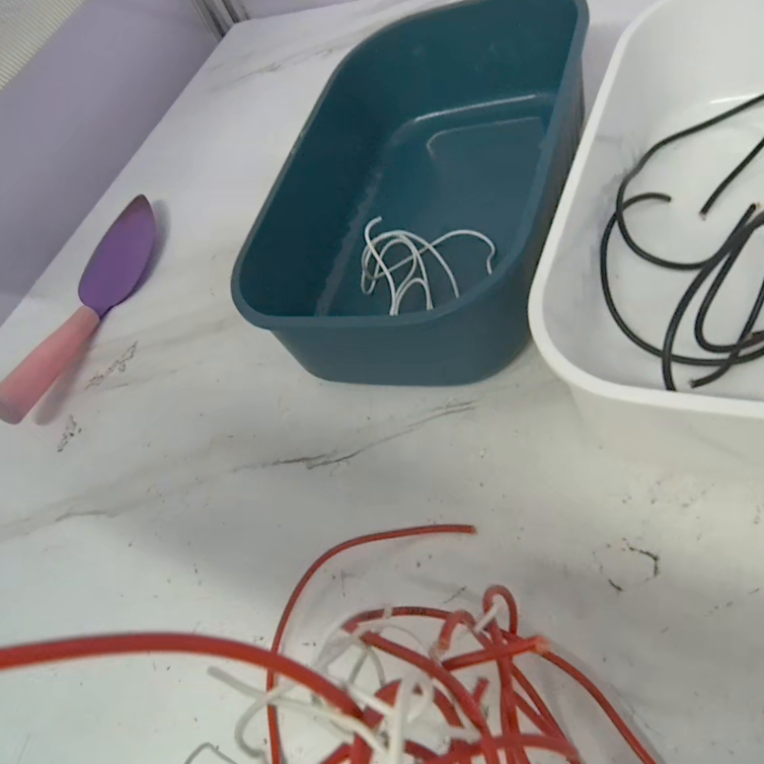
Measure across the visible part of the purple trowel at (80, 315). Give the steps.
Actual size ≈ 19.5 cm
Endpoints: (5, 421), (153, 214)
Size in the image = √((153 − 5)² + (421 − 214)²) = 254 px
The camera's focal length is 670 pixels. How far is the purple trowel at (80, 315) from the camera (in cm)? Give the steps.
Depth = focal length × actual size ÷ size in the image = 670 × 19.5 ÷ 254 = 51.4 cm
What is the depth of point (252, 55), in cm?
65.9
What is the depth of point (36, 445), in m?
0.46
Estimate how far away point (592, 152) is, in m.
0.31
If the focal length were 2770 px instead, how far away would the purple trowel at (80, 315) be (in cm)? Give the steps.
Depth = focal length × actual size ÷ size in the image = 2770 × 19.5 ÷ 254 = 212.7 cm
